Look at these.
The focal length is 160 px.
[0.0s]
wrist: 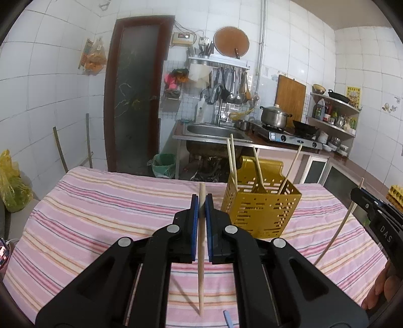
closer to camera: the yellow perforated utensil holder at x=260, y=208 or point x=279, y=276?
Point x=279, y=276

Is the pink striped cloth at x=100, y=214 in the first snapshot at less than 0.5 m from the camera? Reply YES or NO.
YES

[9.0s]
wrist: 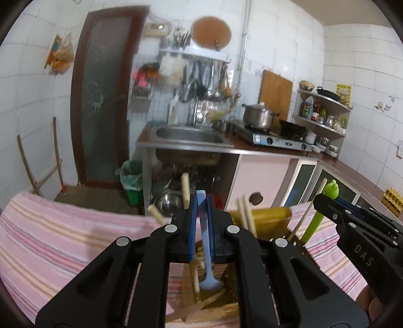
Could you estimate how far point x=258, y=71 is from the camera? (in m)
Approximately 1.3 m

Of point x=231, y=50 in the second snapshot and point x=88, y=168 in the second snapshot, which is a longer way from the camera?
Point x=88, y=168 in the second snapshot

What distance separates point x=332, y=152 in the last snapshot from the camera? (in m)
Approximately 1.3 m

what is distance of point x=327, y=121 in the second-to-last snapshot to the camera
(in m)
Approximately 1.4 m

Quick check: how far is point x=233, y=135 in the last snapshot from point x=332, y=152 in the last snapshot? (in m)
Approximately 1.3 m

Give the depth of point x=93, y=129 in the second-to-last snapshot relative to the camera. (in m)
Approximately 1.4 m

